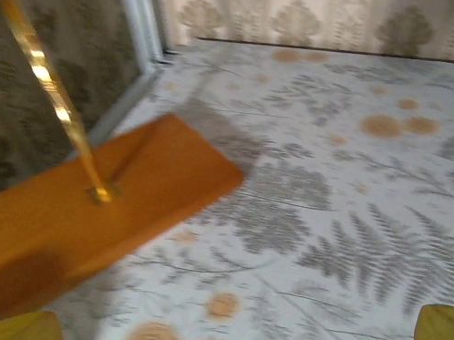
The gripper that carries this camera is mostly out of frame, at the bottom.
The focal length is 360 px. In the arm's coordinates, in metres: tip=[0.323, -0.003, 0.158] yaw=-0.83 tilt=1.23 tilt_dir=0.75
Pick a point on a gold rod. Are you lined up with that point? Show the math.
Gold rod: at (56, 97)
Where the gripper would land if lowered straight down: below the picture
Error right in the picture ≈ -0.123 m
Error up in the picture ≈ 0.178 m
Picture right, in the arm's axes = (cos(yaw), sin(yaw)) = (cos(-0.83), sin(-0.83)) = (0.675, -0.738)
Picture up, in the arm's axes = (-sin(yaw), cos(yaw)) = (0.738, 0.675)
Move = error right * picture right + error up * picture up = -0.123 * (0.675, -0.738) + 0.178 * (0.738, 0.675) = (0.048, 0.211) m
New position = tip + move = (0.323, -0.003) + (0.048, 0.211) = (0.371, 0.208) m
Length of the move = sqrt(0.048^2 + 0.211^2) = 0.216 m
Lined up (within 0.02 m)? 0.216 >= 0.02, so no
